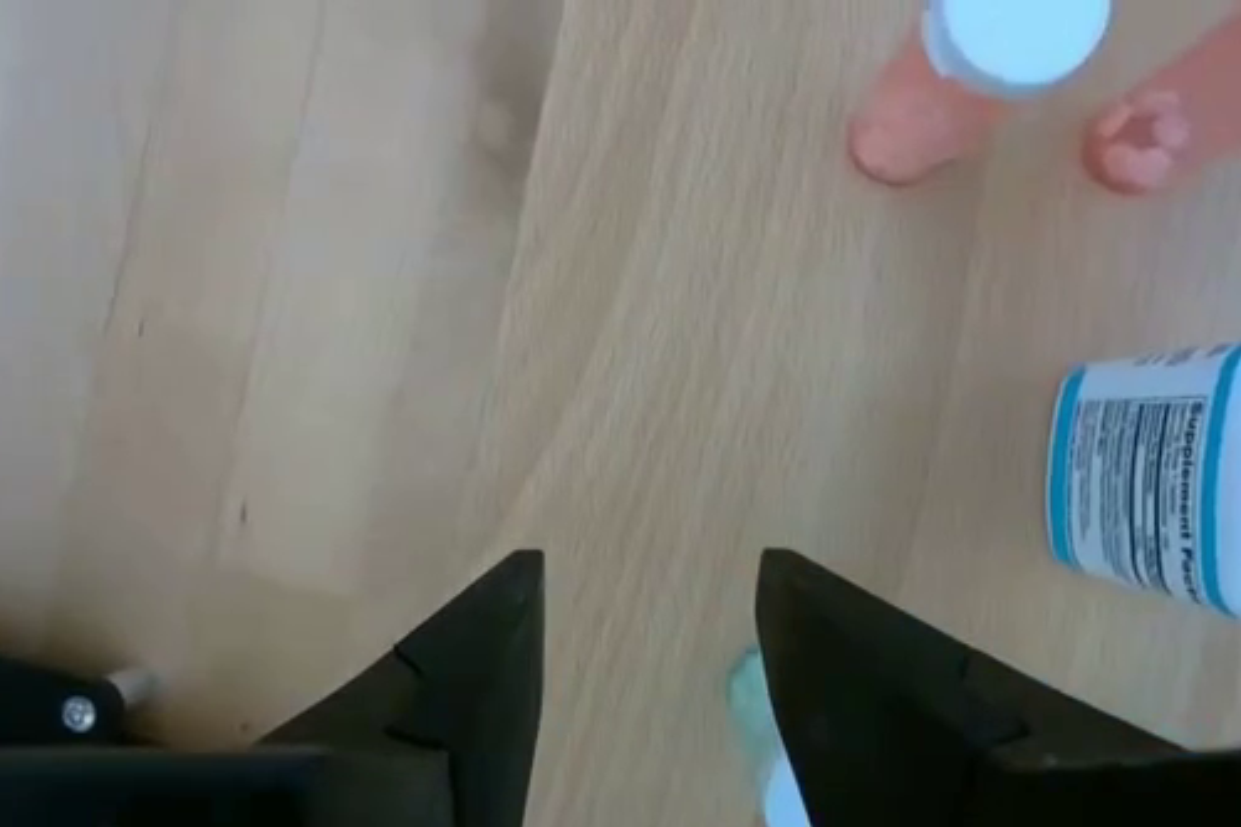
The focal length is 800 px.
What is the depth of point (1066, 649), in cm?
18.9
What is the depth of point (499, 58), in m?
0.238
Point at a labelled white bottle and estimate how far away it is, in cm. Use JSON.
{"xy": [1202, 461], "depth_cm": 13.7}
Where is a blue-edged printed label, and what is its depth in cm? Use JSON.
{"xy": [1143, 407], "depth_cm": 15.5}
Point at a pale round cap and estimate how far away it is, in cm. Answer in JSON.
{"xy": [1004, 45], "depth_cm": 12.8}
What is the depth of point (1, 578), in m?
0.250
